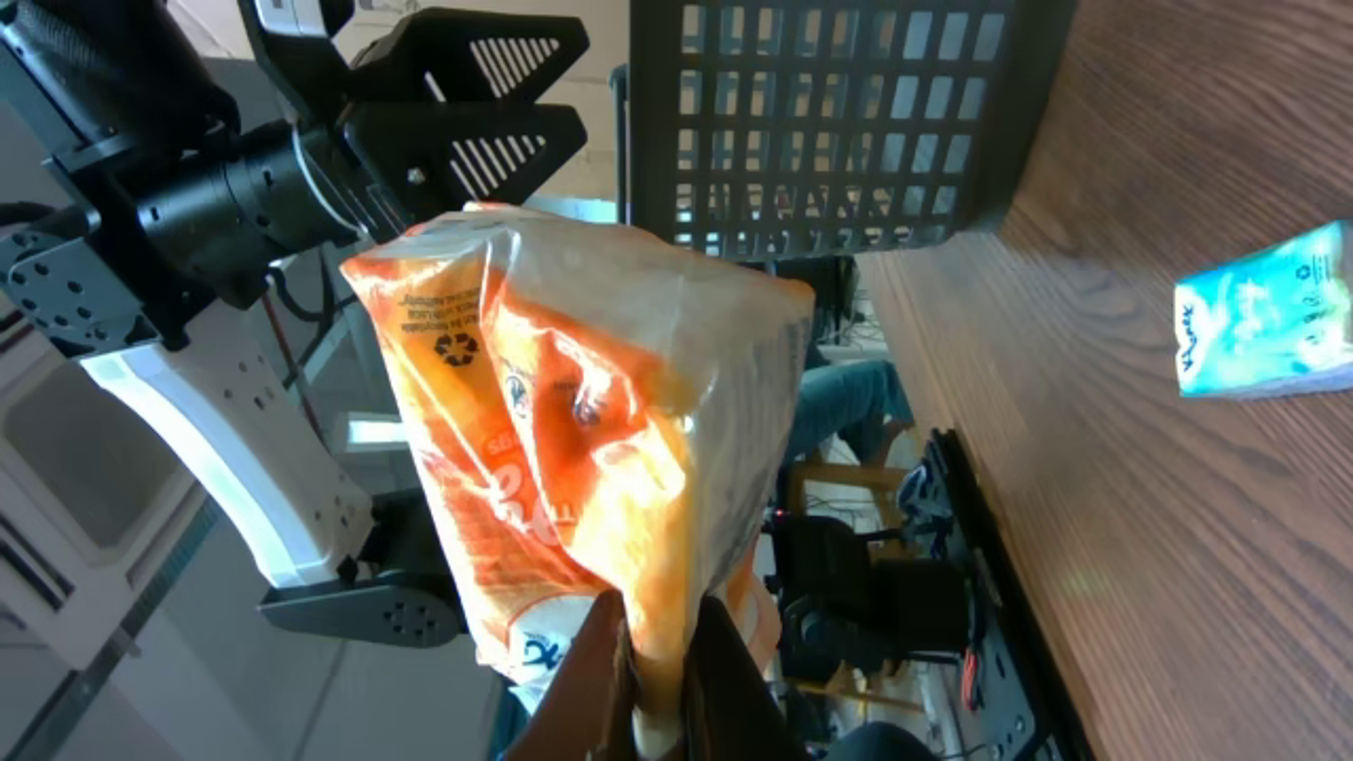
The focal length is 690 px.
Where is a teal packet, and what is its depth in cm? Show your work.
Position in the image: (1261, 307)
Opposite edges: (1264, 250), (1264, 394)
Size in pixels = 394 - 250 = 144 px
True size ≈ 5.2 cm
Depth = focal length * true size / size in pixels = 690 * 5.2 / 144 = 24.9 cm
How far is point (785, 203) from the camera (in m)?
0.467
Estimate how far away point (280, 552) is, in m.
0.406
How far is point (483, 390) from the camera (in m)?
0.104
